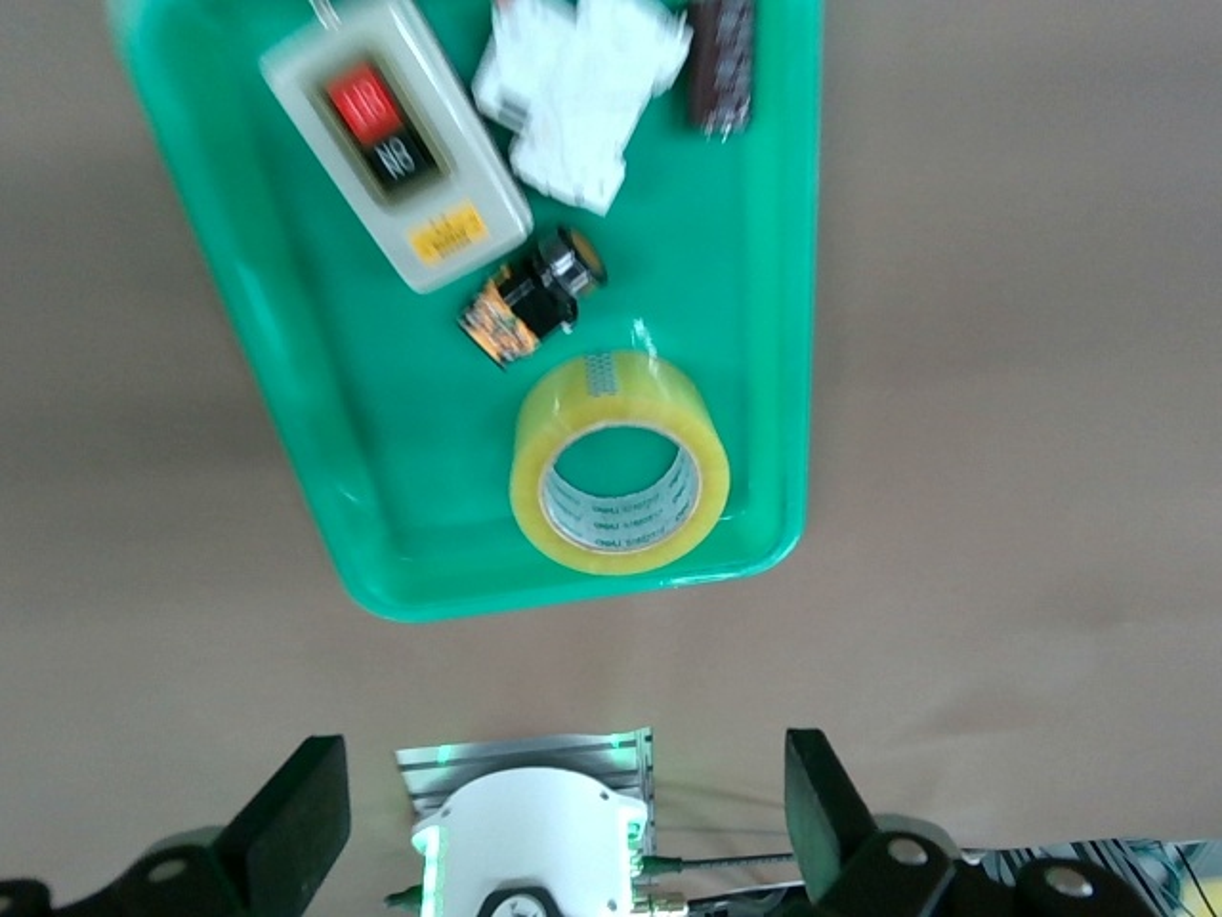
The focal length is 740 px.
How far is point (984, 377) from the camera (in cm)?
41.2
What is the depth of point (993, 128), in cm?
33.9
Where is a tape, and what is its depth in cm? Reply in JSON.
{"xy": [596, 533], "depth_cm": 40.2}
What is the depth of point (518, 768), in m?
0.570
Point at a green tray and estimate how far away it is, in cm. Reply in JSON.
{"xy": [392, 411], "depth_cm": 39.1}
